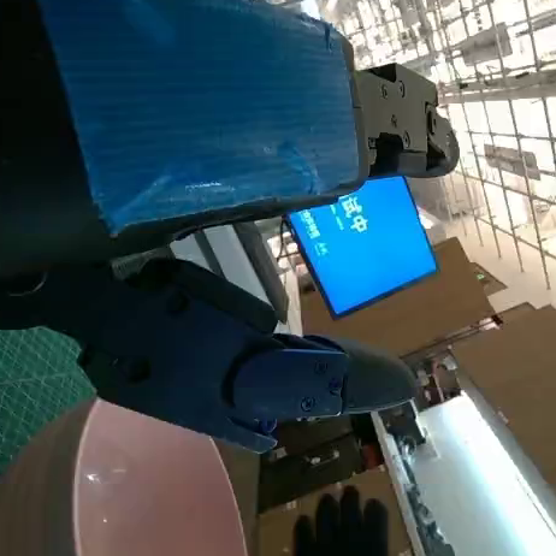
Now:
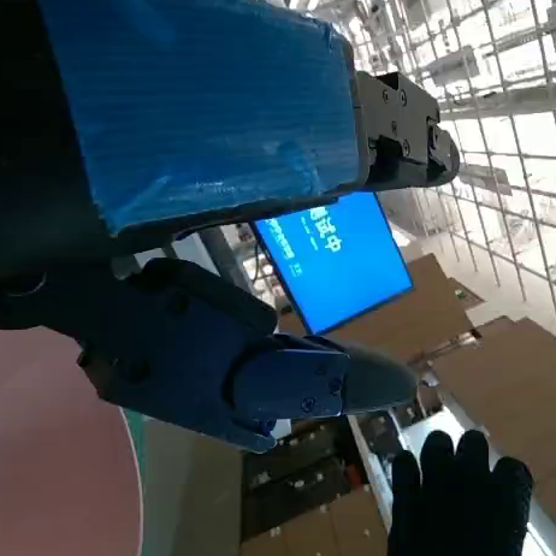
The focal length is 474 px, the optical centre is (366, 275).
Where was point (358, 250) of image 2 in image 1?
[383, 232]
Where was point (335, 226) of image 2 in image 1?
[361, 206]
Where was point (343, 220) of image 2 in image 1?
[369, 201]
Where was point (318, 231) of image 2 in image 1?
[344, 210]
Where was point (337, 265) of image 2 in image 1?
[362, 246]
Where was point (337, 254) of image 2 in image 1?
[363, 235]
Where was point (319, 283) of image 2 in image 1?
[343, 263]
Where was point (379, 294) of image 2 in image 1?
[403, 276]
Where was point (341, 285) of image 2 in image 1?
[365, 266]
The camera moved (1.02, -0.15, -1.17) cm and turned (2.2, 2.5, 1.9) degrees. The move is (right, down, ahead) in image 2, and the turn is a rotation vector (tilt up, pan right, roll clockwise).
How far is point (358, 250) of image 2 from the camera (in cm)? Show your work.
Same point in image 1: (383, 232)
Lens distortion: small
With the camera's turn undone = (383, 232) rotated by (-2.2, -2.5, -1.9) degrees = (361, 250)
Parallax in x = 361 - 358 = 3 px, too small to triangulate
Depth ≈ 133.2 cm
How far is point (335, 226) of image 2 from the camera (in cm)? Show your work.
Same point in image 1: (361, 206)
Lens distortion: small
With the camera's turn undone = (361, 206) rotated by (-2.2, -2.5, -1.9) degrees = (338, 225)
Parallax in x = 338 - 335 = 3 px, too small to triangulate
Depth ≈ 130.4 cm
